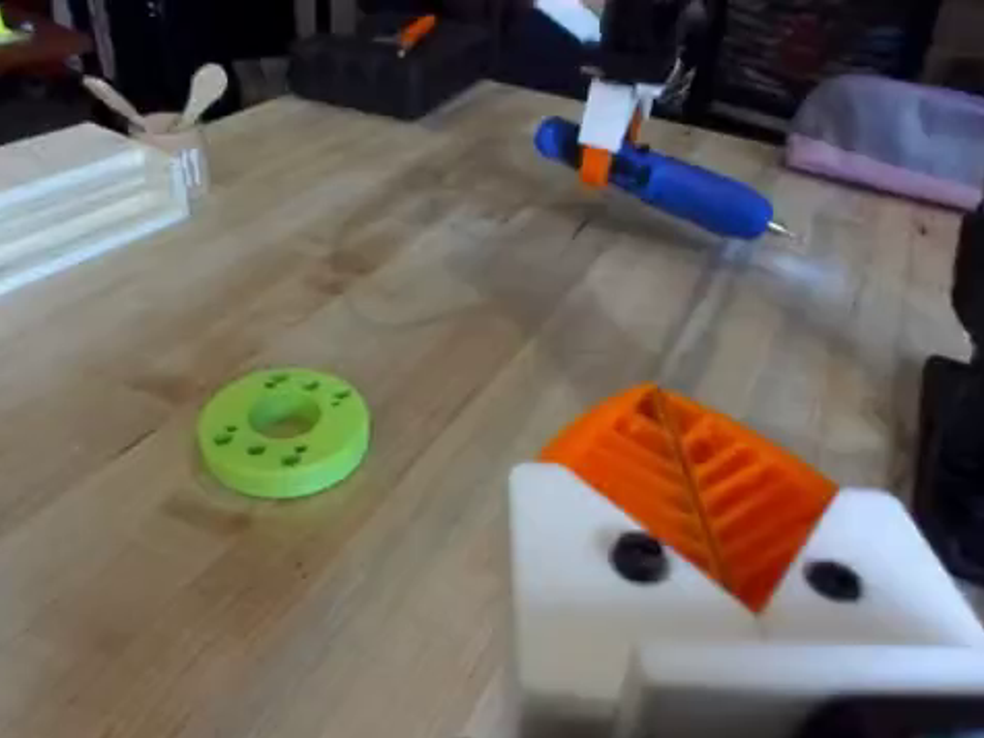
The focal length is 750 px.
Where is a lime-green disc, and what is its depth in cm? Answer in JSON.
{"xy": [284, 422], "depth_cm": 42.4}
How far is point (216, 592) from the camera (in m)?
0.338
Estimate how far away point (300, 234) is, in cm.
61.8
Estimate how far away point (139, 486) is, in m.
0.386
